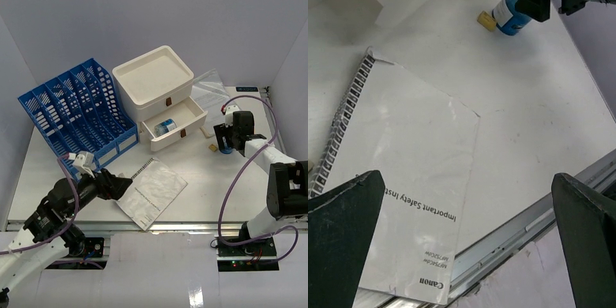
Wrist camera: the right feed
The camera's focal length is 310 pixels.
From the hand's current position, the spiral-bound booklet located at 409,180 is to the left.
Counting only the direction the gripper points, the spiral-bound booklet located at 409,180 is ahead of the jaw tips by 11 cm.
